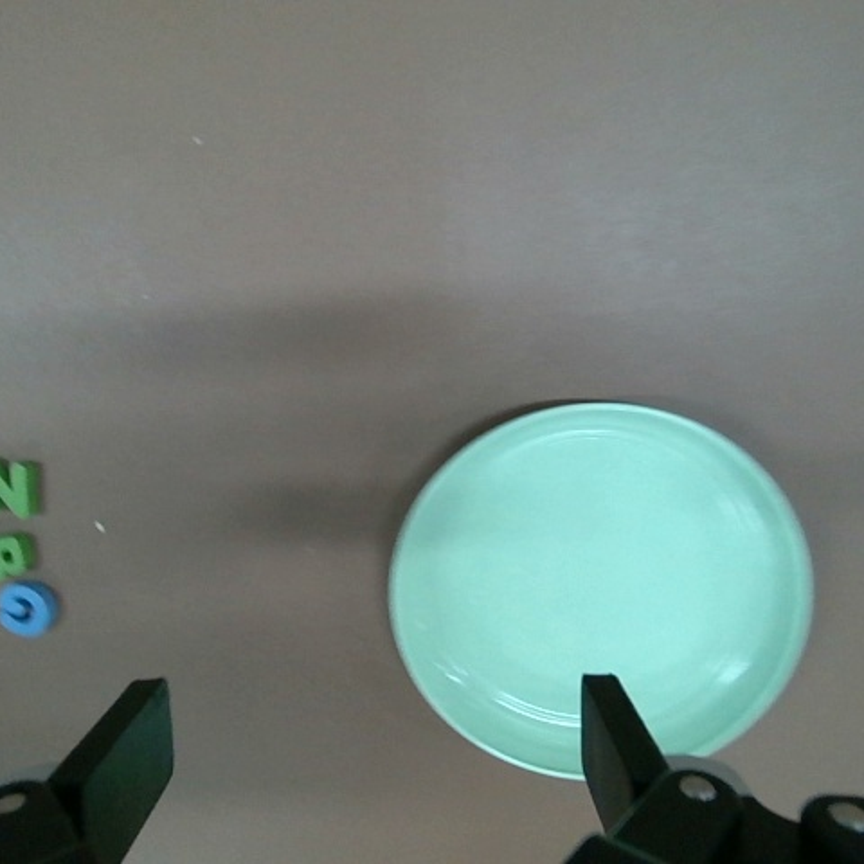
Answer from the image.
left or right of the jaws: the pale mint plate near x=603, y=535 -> right
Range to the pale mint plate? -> 13.8 in
